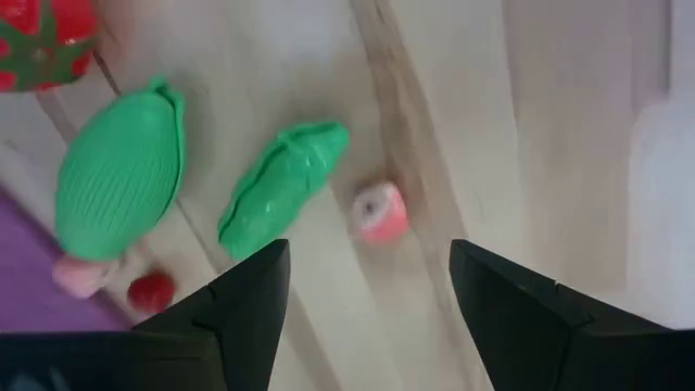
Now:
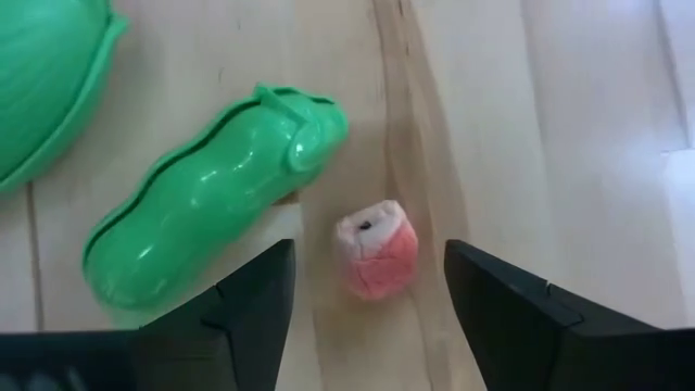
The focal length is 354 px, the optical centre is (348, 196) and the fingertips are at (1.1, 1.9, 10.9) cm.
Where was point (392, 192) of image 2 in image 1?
[391, 166]
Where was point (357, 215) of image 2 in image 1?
[365, 196]
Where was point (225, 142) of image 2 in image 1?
[270, 179]
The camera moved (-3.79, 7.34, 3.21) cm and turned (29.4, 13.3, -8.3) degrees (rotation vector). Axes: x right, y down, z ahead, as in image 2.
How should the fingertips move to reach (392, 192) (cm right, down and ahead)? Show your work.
In image 1: (391, 166)
Lens distortion: small
With the camera's turn undone = (391, 166) rotated by (-29.4, -13.3, 8.3) degrees = (297, 359)
Parallax in y = 359 - 192 = 167 px
Pixels from centre = 359 - 196 = 163 px
Depth = (focal length * move down - pixels from centre * move ahead) / parallax = (354 * 7.34 - 163 * 3.21) / 167 = (2598.36 - 523.23) / 167 = 2075.13 / 167 = 12.4 cm
Right of the camera = (x - centre x) * depth / focal length = (392 - 348) * 12.4 / 354 = 1.5 cm
Down from the camera = (y - centre y) * depth / focal length = (192 - 196) * 12.4 / 354 = -0.1 cm
From the fingertips = (right, down, depth) - fingertips = (1.5, -0.1, 12.4) - (1.1, 1.9, 10.9) = (0.4, -2.0, 1.5) cm
Would the fingertips close on that exact spot? no
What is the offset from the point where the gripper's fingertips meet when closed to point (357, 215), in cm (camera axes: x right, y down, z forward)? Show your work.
In image 1: (365, 196)
Lens distortion: small
With the camera's turn undone = (365, 196) rotated by (-29.4, -13.3, 8.3) degrees = (261, 394)
Parallax in y = 394 - 215 = 179 px
Pixels from centre = 394 - 196 = 198 px
Depth = (focal length * move down - pixels from centre * move ahead) / parallax = (354 * 7.34 - 198 * 3.21) / 179 = (2598.36 - 635.58) / 179 = 1962.78 / 179 = 11.0 cm
Right of the camera = (x - centre x) * depth / focal length = (357 - 348) * 11.0 / 354 = 0.3 cm
Down from the camera = (y - centre y) * depth / focal length = (215 - 196) * 11.0 / 354 = 0.6 cm
From the fingertips = (right, down, depth) - fingertips = (0.3, 0.6, 11.0) - (1.1, 1.9, 10.9) = (-0.8, -1.3, 0.1) cm
Would the fingertips close on that exact spot? maybe
